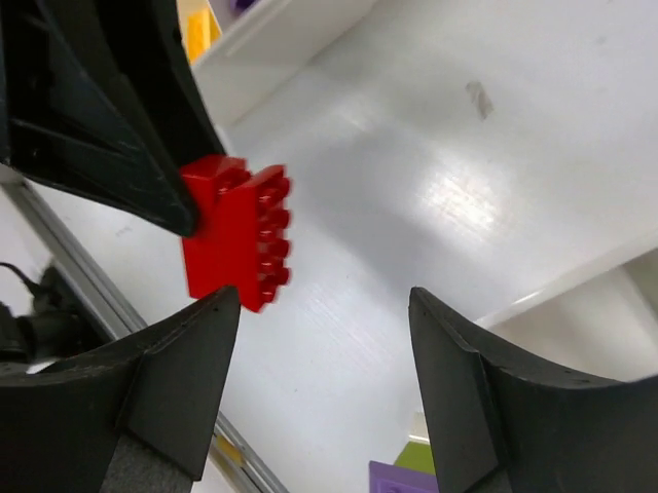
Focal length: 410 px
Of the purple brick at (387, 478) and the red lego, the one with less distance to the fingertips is the red lego.
